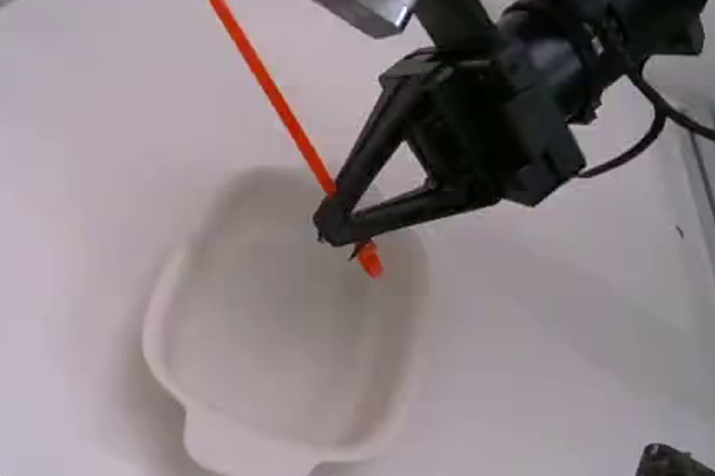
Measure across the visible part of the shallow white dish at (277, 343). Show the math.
Real size ≈ 14.9 cm
Edges: (164, 270), (408, 404)
Apparent size = sqrt((408 - 164)^2 + (404 - 270)^2) = 278 px
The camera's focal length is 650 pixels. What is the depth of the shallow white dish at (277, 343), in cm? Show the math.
Distance = focal length * real size / apparent size = 650 * 14.9 / 278 = 34.8 cm
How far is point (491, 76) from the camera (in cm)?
25.7
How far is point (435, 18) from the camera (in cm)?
27.9
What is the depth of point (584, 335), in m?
0.48
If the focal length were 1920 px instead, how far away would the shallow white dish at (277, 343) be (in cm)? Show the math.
Distance = focal length * real size / apparent size = 1920 * 14.9 / 278 = 102.9 cm
